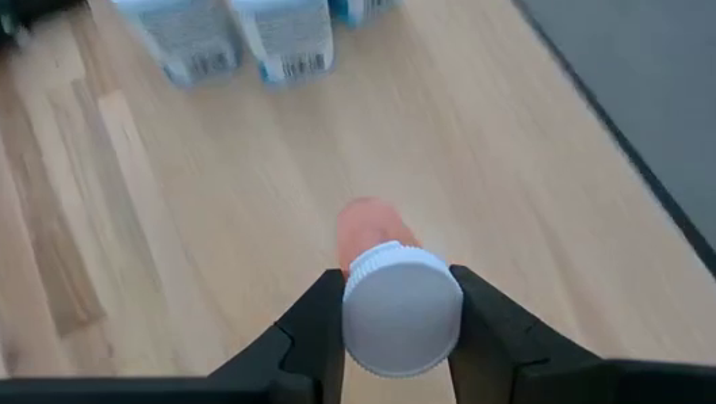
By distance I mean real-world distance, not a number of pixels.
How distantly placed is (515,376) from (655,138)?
4.666 feet

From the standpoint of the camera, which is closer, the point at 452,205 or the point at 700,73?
the point at 452,205

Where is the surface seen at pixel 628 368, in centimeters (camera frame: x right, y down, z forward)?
(2.4, 1.5, 3.9)

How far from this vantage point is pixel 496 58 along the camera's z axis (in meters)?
0.215

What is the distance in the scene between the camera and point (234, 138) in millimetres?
207

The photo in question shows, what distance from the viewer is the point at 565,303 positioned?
0.182m

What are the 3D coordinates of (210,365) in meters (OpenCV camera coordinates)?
(-0.110, 0.121, 0.318)

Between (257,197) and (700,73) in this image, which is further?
(700,73)

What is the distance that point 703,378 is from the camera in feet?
0.118

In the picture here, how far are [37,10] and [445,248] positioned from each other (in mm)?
454

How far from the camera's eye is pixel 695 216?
1.154 meters

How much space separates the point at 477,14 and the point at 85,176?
0.331 m

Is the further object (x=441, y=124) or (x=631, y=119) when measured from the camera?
(x=631, y=119)

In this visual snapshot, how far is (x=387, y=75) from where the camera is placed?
214 mm

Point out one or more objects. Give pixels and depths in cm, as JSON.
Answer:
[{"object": "white cap", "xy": [398, 305], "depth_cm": 8.8}]

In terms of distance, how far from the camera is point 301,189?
0.199m

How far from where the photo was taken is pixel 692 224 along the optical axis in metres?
1.150

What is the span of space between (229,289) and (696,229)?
1328 millimetres
